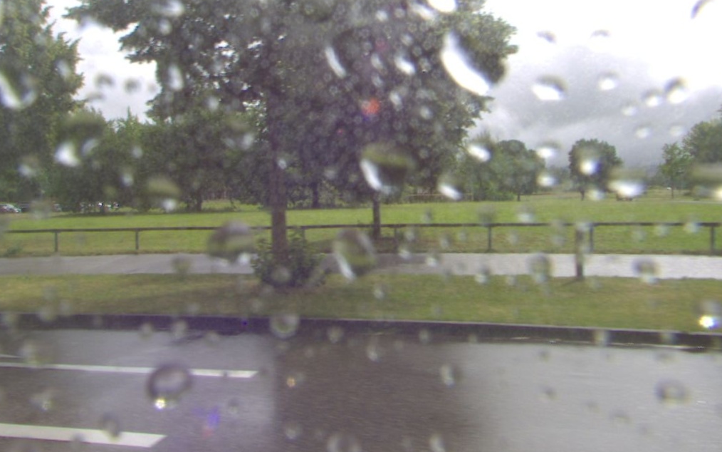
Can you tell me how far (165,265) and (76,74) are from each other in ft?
27.8

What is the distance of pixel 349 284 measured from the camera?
39.1ft

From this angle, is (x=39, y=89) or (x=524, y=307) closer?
(x=524, y=307)

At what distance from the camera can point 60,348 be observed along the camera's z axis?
7.29 meters

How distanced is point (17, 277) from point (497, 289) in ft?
30.3

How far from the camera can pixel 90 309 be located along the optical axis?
369 inches

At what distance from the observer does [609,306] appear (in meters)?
9.89

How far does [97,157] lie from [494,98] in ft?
136

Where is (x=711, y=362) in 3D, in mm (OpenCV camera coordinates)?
(3355, 1261, 7172)

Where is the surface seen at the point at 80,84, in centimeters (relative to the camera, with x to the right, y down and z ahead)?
(-861, -418, 2065)

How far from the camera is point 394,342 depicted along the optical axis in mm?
8206

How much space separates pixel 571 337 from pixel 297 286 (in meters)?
4.47

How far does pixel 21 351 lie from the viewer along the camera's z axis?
23.1 feet

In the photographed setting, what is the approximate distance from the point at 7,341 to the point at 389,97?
7.17 metres

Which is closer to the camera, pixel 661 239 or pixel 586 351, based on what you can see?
pixel 586 351

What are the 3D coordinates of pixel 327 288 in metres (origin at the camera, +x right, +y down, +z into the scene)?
(-0.55, 0.94, 11.11)

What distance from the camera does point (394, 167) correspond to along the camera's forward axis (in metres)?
18.0

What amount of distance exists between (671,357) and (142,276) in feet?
31.5

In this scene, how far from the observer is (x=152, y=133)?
49.5m

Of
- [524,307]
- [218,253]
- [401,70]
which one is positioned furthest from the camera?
[218,253]

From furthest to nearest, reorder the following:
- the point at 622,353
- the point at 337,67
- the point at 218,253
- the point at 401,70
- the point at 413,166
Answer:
1. the point at 413,166
2. the point at 218,253
3. the point at 337,67
4. the point at 401,70
5. the point at 622,353

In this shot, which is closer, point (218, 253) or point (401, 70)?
point (401, 70)

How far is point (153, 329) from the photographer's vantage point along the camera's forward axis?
348 inches
